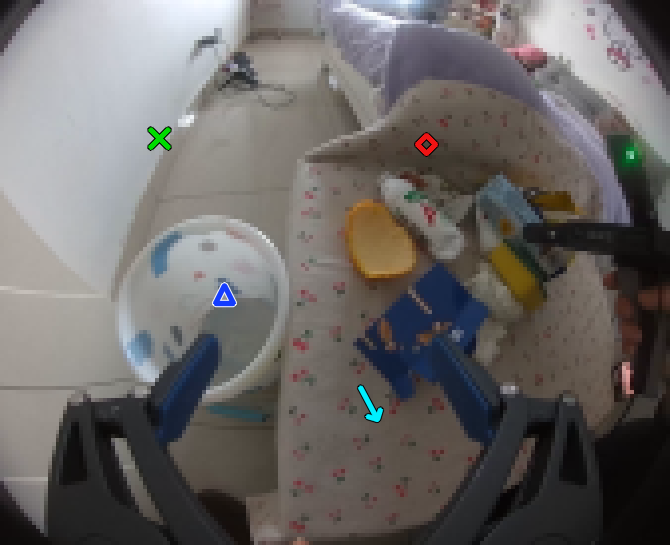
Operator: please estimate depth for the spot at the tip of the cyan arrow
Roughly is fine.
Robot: 17 cm
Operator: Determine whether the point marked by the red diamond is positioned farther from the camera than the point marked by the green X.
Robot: nope
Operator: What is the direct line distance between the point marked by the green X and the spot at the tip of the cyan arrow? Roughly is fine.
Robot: 89 cm
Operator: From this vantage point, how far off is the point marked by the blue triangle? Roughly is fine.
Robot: 39 cm
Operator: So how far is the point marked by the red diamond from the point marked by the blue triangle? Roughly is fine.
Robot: 36 cm
